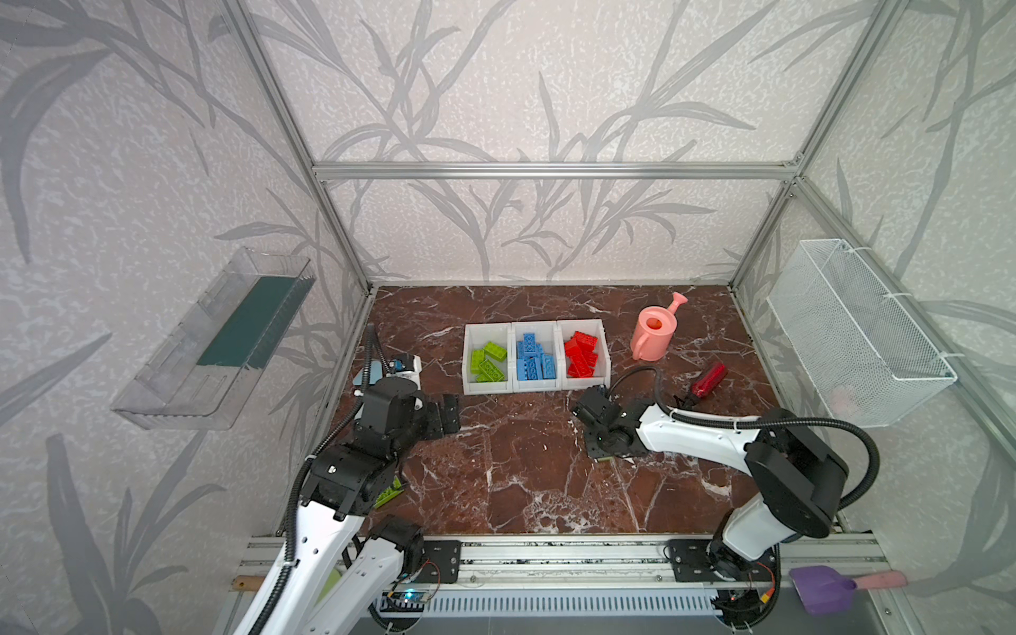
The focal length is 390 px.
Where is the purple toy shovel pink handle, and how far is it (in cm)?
(823, 590), 71.5 cm
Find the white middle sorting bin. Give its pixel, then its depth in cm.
(543, 332), 106.3 cm
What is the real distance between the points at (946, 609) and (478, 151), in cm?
124.2
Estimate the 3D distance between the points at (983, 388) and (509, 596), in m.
0.831
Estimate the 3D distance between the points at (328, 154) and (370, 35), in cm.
29.7
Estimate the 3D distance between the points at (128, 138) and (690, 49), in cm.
96.4
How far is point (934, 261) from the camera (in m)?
0.665
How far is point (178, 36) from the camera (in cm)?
62.5
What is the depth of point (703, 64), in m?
0.809
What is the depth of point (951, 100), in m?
0.635
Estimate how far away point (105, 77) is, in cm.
51.8
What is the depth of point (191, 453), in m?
0.653
